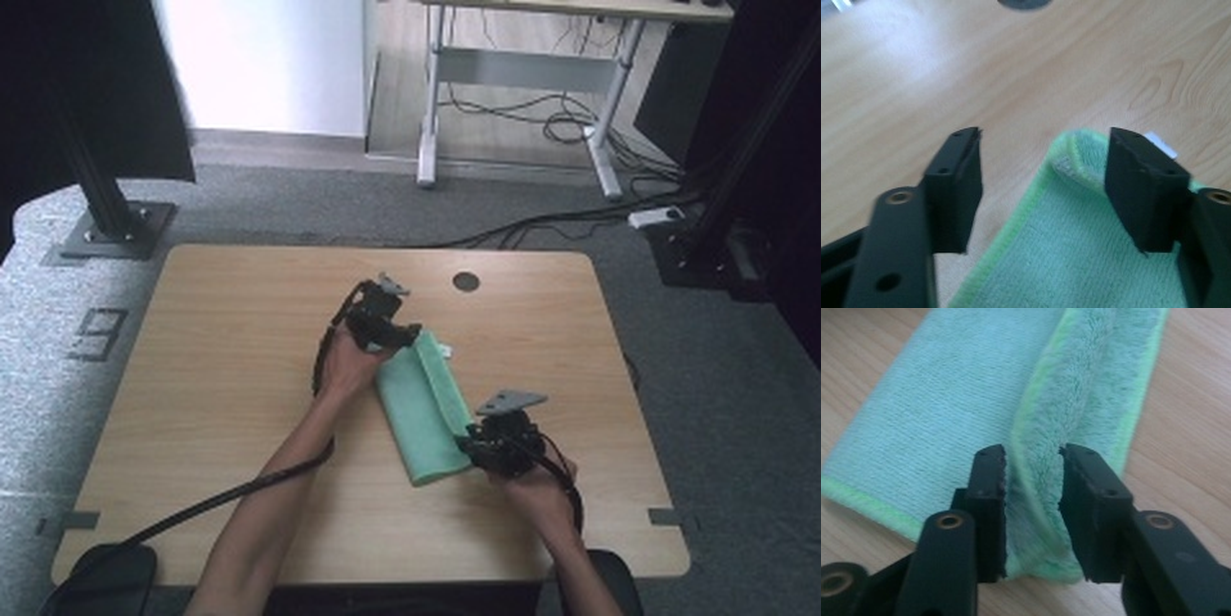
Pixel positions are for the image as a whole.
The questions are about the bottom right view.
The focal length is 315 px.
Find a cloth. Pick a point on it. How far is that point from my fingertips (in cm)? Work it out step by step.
Where the fingertips would meet: at (1031, 470), depth ~ 11.2 cm
Cloth: at (977, 388), depth ~ 15.9 cm
Forward = object depth - fingertip depth = 15.9 - 11.2 = 4.7 cm
Right of the fingertips ~ -2.3 cm
Down from the fingertips ~ -3.9 cm
Straight-line distance = sqrt(forward**2 + right**2 + down**2) = sqrt(4.7**2 + (-2.3)**2 + (-3.9)**2) = 6.5 cm
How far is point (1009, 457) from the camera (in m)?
0.12
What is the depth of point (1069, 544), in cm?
10.2
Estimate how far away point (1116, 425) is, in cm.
14.4
